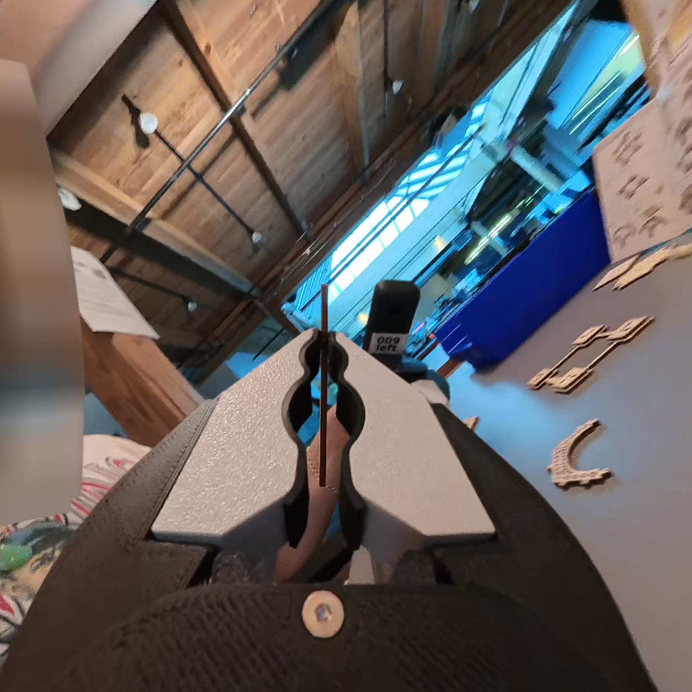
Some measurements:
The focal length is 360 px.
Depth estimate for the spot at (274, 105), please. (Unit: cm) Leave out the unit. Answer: 359.8
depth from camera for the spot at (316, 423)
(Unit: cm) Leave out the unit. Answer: 363.3
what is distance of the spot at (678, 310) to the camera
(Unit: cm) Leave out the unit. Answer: 27.9
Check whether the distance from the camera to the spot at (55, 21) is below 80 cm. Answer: No
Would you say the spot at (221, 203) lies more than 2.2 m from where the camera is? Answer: Yes
